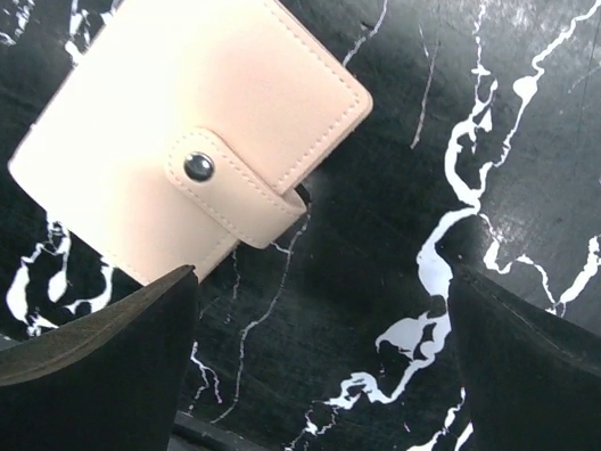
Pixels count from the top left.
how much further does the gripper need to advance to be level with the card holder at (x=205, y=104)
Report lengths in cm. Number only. 4.5
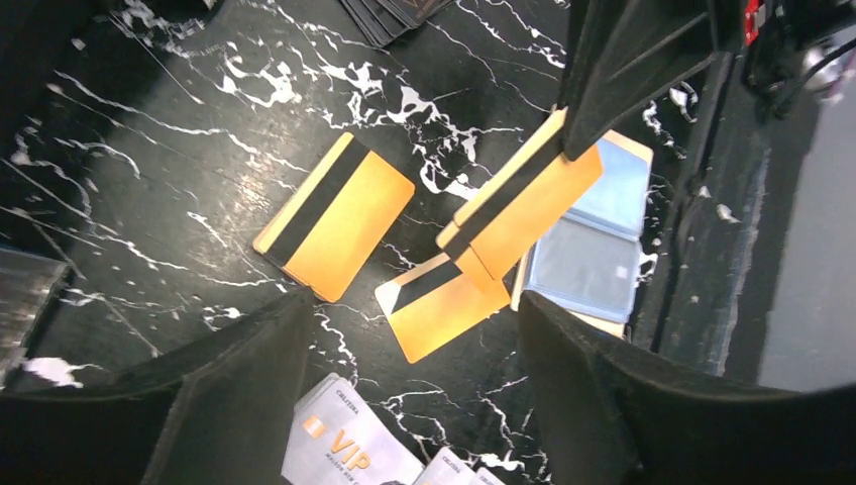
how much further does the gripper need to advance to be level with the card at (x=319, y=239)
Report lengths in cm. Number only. 7.9
